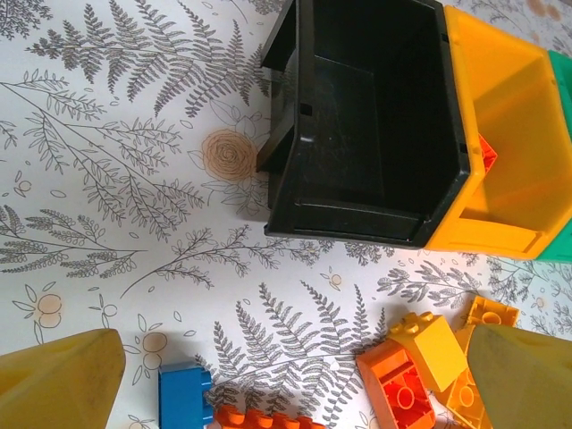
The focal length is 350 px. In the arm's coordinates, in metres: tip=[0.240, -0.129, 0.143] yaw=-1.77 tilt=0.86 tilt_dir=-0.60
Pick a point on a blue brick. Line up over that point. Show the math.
Blue brick: pixel (183, 394)
Going straight down, the gripper lands at: (206, 338)
Error right in the image ≈ -0.014 m
Error up in the image ≈ -0.025 m
Image right, in the arm's axes = (cos(yaw), sin(yaw)) = (cos(-1.77), sin(-1.77)) = (-0.198, -0.980)
Image up, in the arm's axes = (-sin(yaw), cos(yaw)) = (0.980, -0.198)
Move = error right × image right + error up × image up = -0.014 × (-0.198, -0.980) + (-0.025) × (0.980, -0.198) = (-0.022, 0.019) m
Goal = tip + move = (0.240, -0.129) + (-0.022, 0.019) = (0.218, -0.110) m
Distance to move = √((-0.022)² + 0.019²) = 0.029 m
Lined up already (within 0.02 m)? 0.029 ≥ 0.02, so no
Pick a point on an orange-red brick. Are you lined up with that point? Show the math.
Orange-red brick: pixel (402, 384)
Going straight down, the gripper lands at: (206, 338)
Error right in the image ≈ 0.125 m
Error up in the image ≈ -0.031 m
Image right, in the arm's axes = (cos(yaw), sin(yaw)) = (cos(-1.77), sin(-1.77)) = (-0.198, -0.980)
Image up, in the arm's axes = (-sin(yaw), cos(yaw)) = (0.980, -0.198)
Move = error right × image right + error up × image up = 0.125 × (-0.198, -0.980) + (-0.031) × (0.980, -0.198) = (-0.055, -0.116) m
Goal = tip + move = (0.240, -0.129) + (-0.055, -0.116) = (0.185, -0.245) m
Distance to move = √((-0.055)² + (-0.116)²) = 0.128 m
Lined up (within 0.02 m)? 0.128 ≥ 0.02, so no
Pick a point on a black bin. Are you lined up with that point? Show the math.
Black bin: pixel (447, 107)
Going straight down, the gripper lands at: (206, 338)
Error right in the image ≈ 0.137 m
Error up in the image ≈ 0.144 m
Image right, in the arm's axes = (cos(yaw), sin(yaw)) = (cos(-1.77), sin(-1.77)) = (-0.198, -0.980)
Image up, in the arm's axes = (-sin(yaw), cos(yaw)) = (0.980, -0.198)
Move = error right × image right + error up × image up = 0.137 × (-0.198, -0.980) + 0.144 × (0.980, -0.198) = (0.114, -0.163) m
Goal = tip + move = (0.240, -0.129) + (0.114, -0.163) = (0.354, -0.292) m
Distance to move = √(0.114² + (-0.163)²) = 0.199 m
Lined up (within 0.02 m)? 0.199 ≥ 0.02, so no
